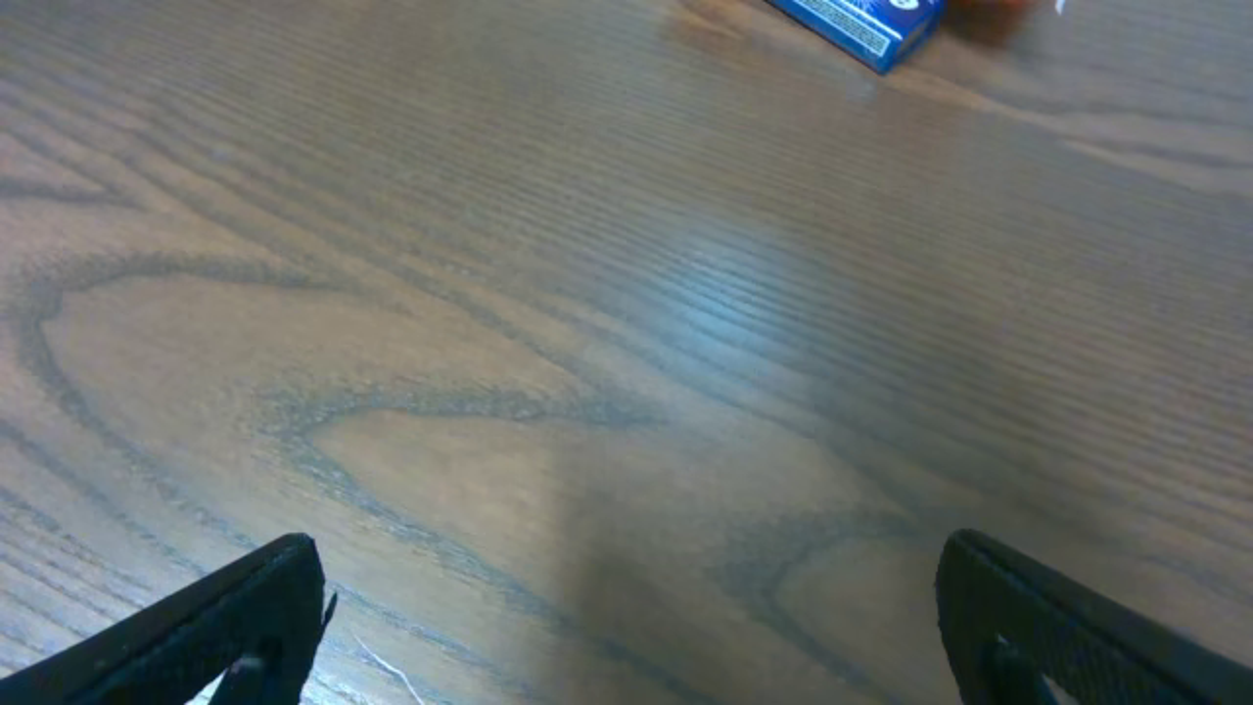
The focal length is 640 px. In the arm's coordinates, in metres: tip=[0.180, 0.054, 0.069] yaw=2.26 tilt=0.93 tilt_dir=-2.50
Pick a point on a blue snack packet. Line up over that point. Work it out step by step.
Blue snack packet: at (876, 28)
Where the gripper would land: (602, 630)
Gap right in the image ≈ 0.106 m
Gap up in the image ≈ 0.223 m
Image right, in the arm's axes = (cos(yaw), sin(yaw)) = (cos(2.26), sin(2.26)) = (-0.636, 0.772)
Image up, in the arm's axes = (-sin(yaw), cos(yaw)) = (-0.772, -0.636)
Move = gap right × image right + gap up × image up = 0.106 × (-0.636, 0.772) + 0.223 × (-0.772, -0.636) = (-0.240, -0.060) m
New position = tip + move = (0.180, 0.054) + (-0.240, -0.060) = (-0.060, -0.006) m
Distance to move = √((-0.240)² + (-0.060)²) = 0.247 m
Lined up to begin with (within 0.02 m)? 0.247 ≥ 0.02, so no
